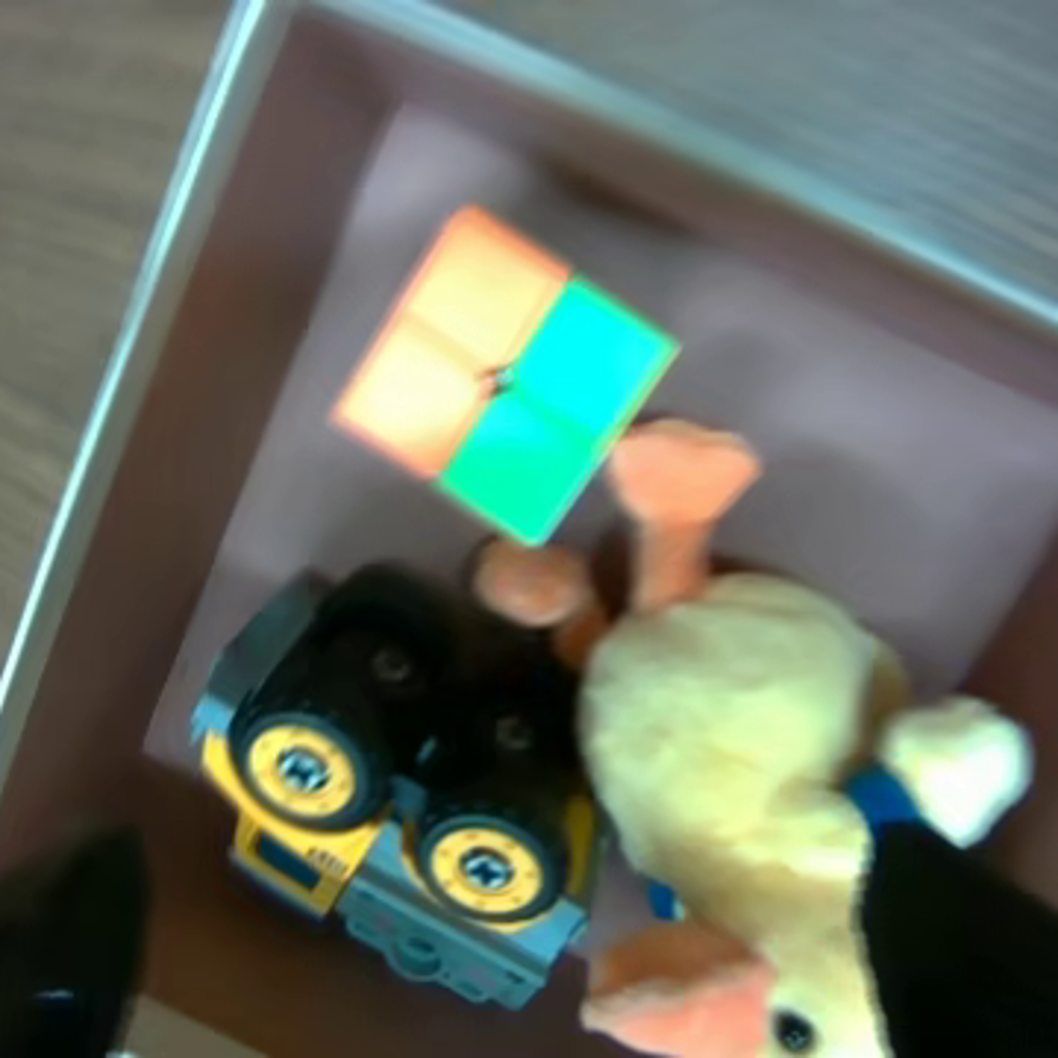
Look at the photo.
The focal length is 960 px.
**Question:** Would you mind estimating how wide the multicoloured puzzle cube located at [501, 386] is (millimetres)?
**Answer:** around 50 millimetres

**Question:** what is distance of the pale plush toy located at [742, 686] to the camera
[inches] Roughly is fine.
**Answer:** around 7 inches

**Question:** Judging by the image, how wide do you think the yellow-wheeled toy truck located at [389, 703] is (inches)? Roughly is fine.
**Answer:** around 4 inches

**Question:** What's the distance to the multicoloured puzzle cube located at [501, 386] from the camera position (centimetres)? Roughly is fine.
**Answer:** around 19 centimetres

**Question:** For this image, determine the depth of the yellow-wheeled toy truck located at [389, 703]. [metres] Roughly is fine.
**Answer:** around 0.20 metres

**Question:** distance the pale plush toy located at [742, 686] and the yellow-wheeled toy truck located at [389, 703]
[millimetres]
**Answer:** around 72 millimetres

